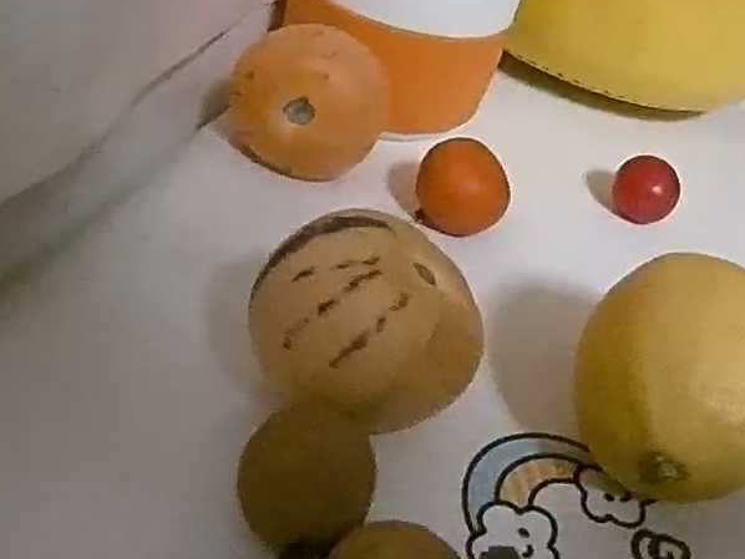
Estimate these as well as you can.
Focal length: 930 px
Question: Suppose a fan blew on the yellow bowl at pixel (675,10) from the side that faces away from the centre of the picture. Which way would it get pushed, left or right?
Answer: Left.

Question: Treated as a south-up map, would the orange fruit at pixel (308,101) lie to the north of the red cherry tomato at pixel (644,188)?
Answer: No.

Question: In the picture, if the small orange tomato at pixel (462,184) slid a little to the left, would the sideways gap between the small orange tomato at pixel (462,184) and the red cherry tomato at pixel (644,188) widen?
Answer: Yes.

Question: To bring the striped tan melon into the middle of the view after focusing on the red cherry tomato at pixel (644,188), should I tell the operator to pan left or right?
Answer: Left.

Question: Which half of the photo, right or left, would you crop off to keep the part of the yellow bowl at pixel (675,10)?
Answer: Left.

